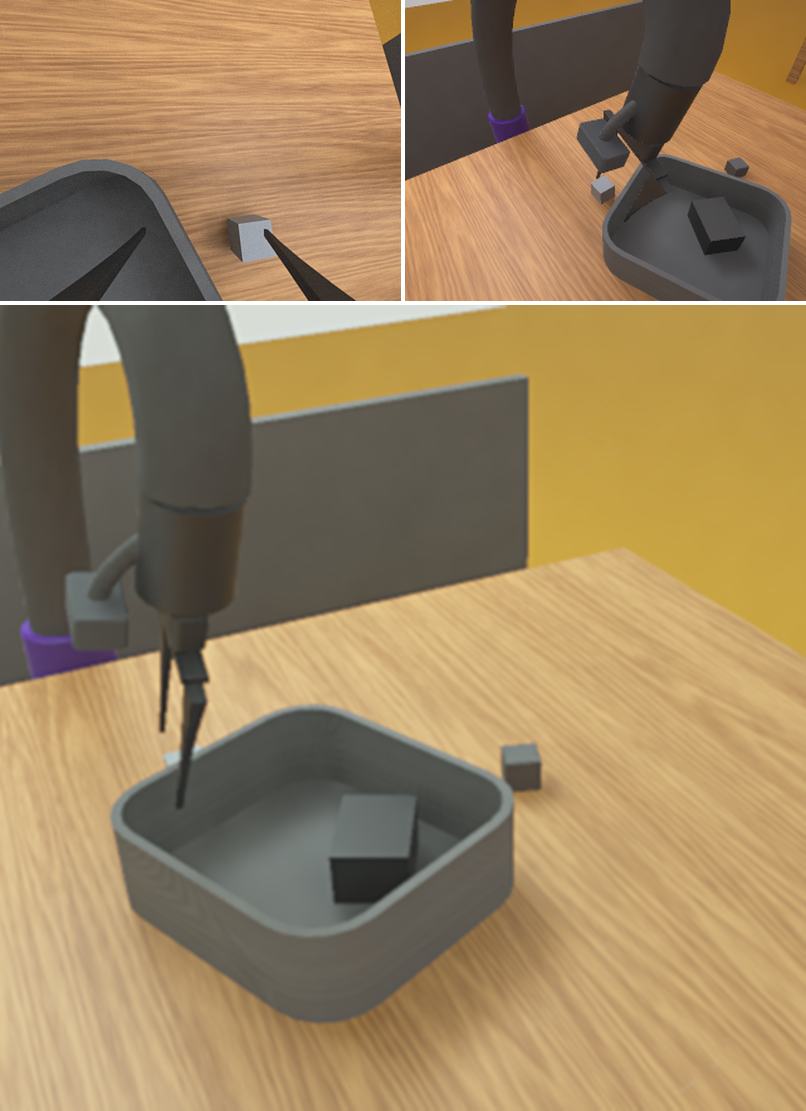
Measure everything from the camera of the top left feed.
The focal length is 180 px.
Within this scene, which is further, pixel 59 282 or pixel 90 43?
pixel 90 43

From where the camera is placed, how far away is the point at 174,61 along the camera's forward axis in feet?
0.69

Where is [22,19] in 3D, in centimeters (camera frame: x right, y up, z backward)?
(-18.2, 13.4, -18.7)

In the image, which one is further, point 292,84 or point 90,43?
point 292,84

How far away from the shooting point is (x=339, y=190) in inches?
8.60

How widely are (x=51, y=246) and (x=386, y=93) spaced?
43.9 centimetres

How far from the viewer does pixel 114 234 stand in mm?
164

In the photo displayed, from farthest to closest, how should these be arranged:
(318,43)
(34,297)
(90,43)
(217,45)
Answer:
(318,43)
(217,45)
(90,43)
(34,297)

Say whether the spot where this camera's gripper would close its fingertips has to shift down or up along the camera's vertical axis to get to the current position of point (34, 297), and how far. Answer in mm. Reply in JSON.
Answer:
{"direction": "down", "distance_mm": 61}

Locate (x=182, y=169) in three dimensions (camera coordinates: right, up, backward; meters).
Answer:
(-0.019, -0.020, -0.189)

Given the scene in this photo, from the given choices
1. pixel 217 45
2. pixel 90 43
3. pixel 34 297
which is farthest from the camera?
pixel 217 45

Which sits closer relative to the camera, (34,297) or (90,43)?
(34,297)

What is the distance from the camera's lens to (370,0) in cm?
126.5

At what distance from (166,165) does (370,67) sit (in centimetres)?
32.3

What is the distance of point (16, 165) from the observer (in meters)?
0.16

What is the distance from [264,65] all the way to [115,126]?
0.19m

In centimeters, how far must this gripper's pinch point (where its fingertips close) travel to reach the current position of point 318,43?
29.2

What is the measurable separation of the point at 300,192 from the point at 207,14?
0.804ft

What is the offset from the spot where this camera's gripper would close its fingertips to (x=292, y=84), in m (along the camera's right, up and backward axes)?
(0.115, 0.141, -0.107)

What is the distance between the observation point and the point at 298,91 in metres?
0.23

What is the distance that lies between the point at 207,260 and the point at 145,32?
25.3 cm

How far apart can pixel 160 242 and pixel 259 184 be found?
0.12 metres

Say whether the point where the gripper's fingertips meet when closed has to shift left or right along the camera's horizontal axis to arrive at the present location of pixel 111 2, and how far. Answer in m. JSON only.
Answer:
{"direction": "left", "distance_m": 0.104}

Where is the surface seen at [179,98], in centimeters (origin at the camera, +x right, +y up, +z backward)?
(-2.3, 5.8, -20.3)

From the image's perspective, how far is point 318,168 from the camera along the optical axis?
0.22 m

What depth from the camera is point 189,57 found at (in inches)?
8.43

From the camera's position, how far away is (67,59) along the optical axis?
0.616 feet
